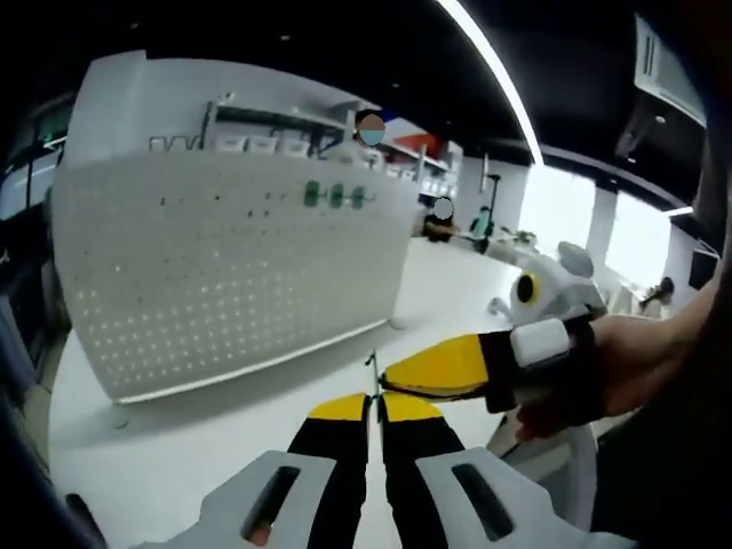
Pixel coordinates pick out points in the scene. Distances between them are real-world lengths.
[INFO] the spot at pixel <566, 279> ↔ the spot at pixel <273, 267> distance: 37.7 cm
[INFO] closer one (the spot at pixel <247, 289>, the spot at pixel <546, 127>): The spot at pixel <247, 289>
[INFO] the spot at pixel <185, 244> → the spot at pixel <546, 127> length: 484.0 cm
[INFO] farther from viewpoint the spot at pixel <397, 328> vs the spot at pixel <273, 267>: The spot at pixel <397, 328>
